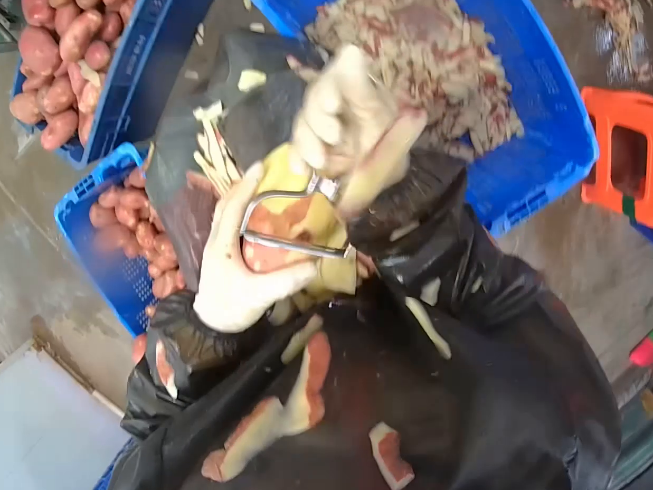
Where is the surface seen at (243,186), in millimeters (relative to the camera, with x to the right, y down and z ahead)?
(-74, -52, 282)

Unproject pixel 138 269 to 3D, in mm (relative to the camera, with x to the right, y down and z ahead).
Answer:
(-546, 84, 834)

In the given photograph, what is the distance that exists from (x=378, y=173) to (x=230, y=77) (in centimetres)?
21.6

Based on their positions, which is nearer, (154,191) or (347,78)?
(347,78)

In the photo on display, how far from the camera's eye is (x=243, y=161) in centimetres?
33.5

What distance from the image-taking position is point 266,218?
0.262 m

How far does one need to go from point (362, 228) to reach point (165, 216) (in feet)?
0.961

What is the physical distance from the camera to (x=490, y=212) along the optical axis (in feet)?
1.712

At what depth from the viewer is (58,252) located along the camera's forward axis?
3.360 feet

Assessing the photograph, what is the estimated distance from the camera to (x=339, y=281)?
1.091 ft

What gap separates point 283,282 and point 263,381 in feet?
0.277

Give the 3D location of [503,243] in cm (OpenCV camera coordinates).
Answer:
(50.6, 0.7, 81.9)

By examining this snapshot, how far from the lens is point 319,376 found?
0.235 meters

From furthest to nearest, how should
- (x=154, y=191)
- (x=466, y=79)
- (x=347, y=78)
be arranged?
(x=466, y=79) → (x=154, y=191) → (x=347, y=78)

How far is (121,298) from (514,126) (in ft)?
3.803

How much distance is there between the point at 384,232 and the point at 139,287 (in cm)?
82.9

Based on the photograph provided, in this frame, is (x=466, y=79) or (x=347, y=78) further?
(x=466, y=79)

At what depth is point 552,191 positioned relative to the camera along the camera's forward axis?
465mm

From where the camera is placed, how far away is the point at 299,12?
54.4 cm

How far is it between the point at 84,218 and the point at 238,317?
2.232 feet

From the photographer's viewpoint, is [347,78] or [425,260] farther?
[425,260]

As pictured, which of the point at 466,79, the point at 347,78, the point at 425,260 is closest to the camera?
the point at 347,78

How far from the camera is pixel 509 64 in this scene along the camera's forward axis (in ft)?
1.774
